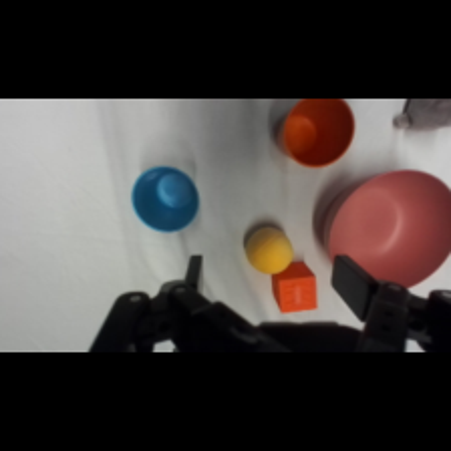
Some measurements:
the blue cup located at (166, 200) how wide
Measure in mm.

90 mm

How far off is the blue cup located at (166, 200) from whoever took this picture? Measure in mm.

363 mm

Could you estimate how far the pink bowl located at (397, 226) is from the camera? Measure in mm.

383 mm

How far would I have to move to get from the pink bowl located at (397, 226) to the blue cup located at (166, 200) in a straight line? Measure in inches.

14.2 in

